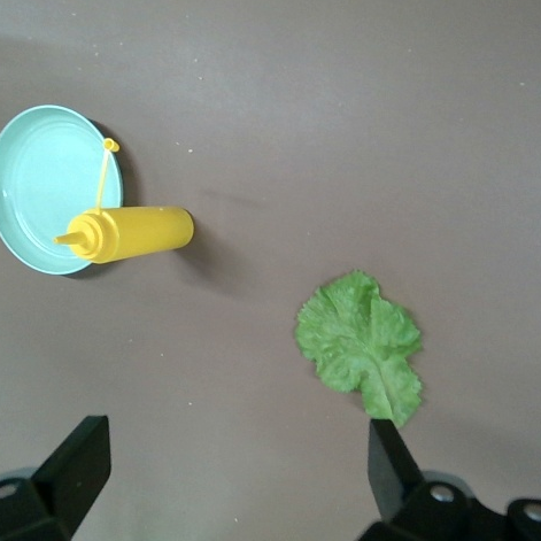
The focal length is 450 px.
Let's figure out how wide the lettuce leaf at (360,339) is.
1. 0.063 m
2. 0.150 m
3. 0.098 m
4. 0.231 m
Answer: 2.
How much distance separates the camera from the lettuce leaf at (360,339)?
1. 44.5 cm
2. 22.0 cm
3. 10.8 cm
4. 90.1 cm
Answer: 1.
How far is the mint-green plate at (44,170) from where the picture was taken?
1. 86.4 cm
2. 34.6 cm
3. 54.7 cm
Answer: 3.
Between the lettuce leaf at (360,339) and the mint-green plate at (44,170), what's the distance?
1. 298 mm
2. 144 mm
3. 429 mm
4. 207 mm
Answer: 3.
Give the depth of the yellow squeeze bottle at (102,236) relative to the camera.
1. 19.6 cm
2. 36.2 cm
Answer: 2.
